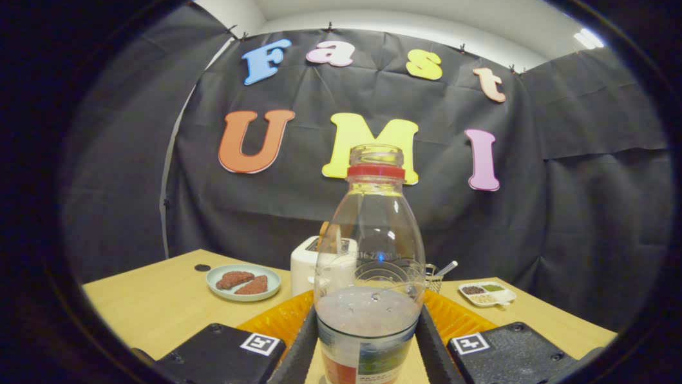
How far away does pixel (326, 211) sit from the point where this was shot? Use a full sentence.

The camera is separated from pixel (326, 211) by 27.5 in.

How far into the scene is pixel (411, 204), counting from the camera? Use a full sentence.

From the viewpoint of this photo, pixel (411, 204) is 27.6 in away.

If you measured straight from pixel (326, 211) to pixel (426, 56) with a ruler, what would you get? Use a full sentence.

The segment joining pixel (326, 211) and pixel (426, 56) has a length of 40.2 in.

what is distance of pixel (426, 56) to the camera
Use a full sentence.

The camera sees pixel (426, 56) at a depth of 32.3 in.

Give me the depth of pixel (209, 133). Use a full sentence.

The distance from the camera to pixel (209, 133) comes out to 30.1 in.

